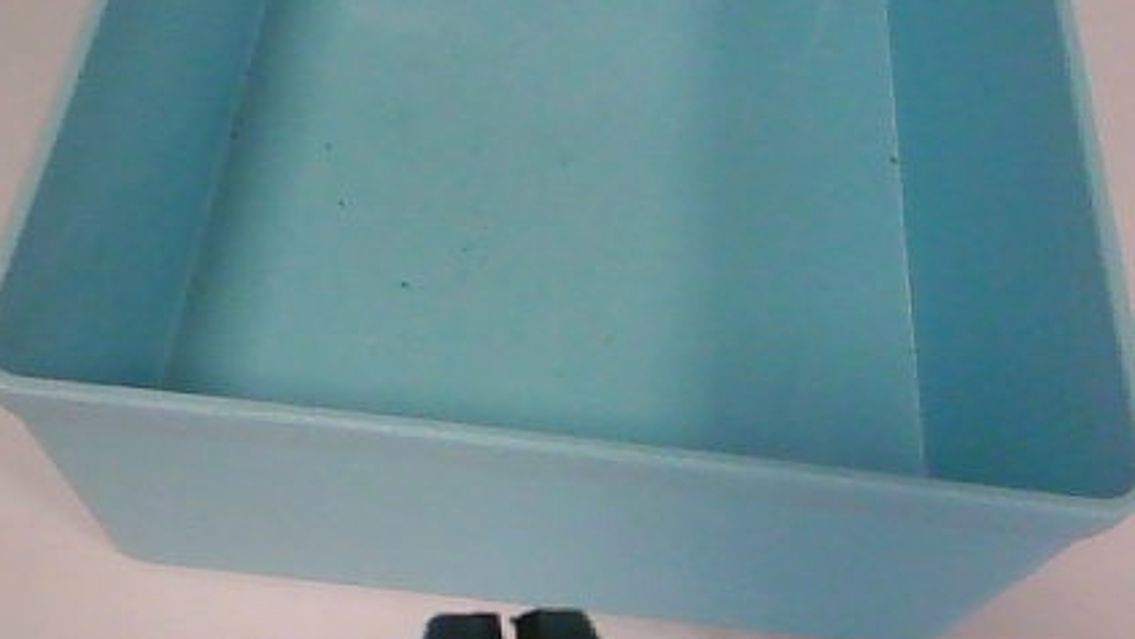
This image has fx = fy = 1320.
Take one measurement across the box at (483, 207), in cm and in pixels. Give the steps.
True size ≈ 23.1 cm
Opposite edges: (25, 207), (1103, 207)
Size in the image = 1103 − 25 = 1078 px
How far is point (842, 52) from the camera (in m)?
0.449
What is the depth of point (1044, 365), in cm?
30.2
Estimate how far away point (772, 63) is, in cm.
44.4
